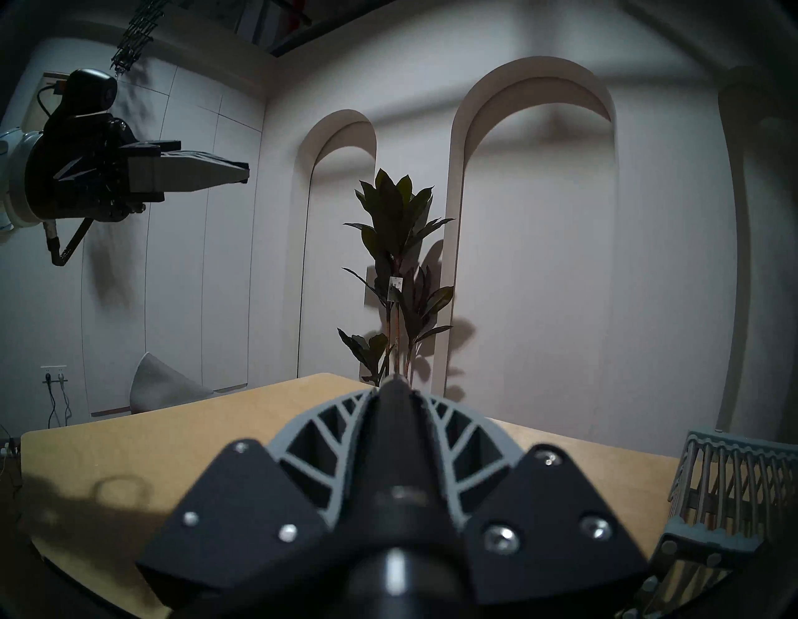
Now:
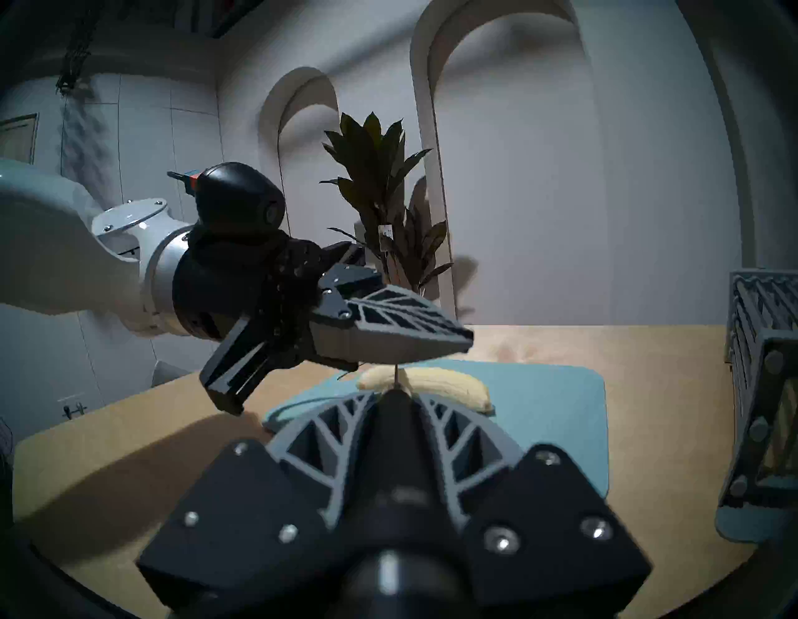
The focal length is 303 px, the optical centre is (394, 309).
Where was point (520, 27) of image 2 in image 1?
[560, 117]
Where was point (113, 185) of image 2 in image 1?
hidden
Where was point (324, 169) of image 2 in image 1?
[350, 211]
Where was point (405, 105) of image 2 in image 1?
[438, 172]
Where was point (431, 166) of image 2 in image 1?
[450, 232]
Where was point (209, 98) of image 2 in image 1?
[257, 114]
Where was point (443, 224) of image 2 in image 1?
[451, 288]
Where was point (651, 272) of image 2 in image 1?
[637, 374]
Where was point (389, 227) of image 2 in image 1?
[400, 280]
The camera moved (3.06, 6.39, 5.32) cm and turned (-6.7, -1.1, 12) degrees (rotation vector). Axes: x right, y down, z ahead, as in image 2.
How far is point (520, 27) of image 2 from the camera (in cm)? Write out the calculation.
In image 1: (560, 117)
Lens distortion: too large to triangulate
Depth by eye ≈ 121.5 cm
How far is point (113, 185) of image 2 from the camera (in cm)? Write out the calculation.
In image 1: hidden, so can't triangulate
Depth by eye ≈ 163.0 cm
